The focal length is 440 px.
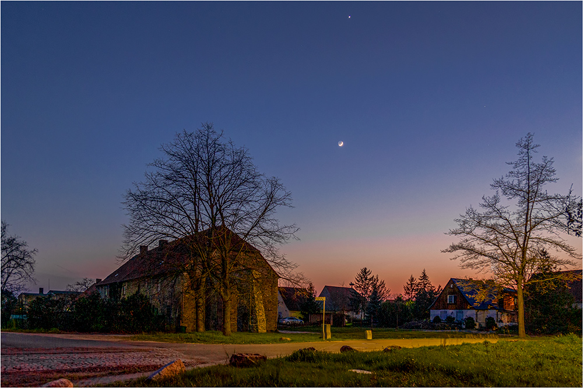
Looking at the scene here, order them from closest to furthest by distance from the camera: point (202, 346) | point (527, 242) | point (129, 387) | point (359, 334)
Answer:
point (129, 387)
point (202, 346)
point (527, 242)
point (359, 334)

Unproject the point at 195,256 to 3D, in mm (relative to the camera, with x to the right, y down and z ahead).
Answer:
(-6317, 4103, 28516)

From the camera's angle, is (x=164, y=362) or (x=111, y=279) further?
(x=111, y=279)

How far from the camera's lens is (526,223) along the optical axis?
25.8m

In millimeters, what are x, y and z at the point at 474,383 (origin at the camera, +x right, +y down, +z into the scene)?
(3848, 3970, 9141)

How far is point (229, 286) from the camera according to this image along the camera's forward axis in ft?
91.7

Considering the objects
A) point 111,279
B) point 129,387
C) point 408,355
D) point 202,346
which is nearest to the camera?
point 129,387

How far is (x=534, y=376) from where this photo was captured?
31.4 ft

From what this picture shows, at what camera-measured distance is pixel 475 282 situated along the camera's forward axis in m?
27.5

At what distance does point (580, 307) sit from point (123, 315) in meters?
43.1

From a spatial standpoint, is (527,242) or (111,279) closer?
(527,242)

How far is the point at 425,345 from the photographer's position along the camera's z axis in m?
18.3

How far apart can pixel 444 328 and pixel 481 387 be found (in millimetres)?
44767

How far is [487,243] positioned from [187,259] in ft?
67.3

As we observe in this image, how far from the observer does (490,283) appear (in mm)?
27234

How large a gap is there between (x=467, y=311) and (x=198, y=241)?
1529 inches

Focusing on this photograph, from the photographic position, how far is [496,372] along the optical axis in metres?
9.67

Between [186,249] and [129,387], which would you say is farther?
[186,249]

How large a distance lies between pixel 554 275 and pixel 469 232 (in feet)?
18.1

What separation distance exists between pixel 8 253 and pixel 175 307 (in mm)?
16947

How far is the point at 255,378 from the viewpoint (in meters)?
9.08

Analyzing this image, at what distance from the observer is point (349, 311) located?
257 ft

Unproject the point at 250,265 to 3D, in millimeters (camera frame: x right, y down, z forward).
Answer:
(-2755, 4895, 29609)
